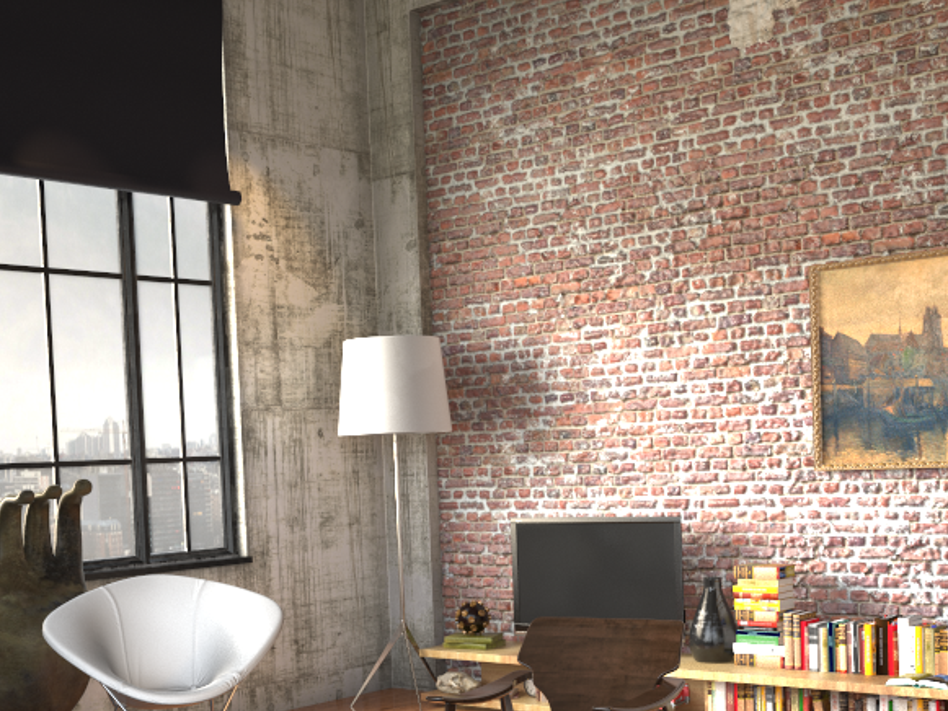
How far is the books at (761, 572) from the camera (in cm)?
762.3
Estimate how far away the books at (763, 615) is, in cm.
762.9
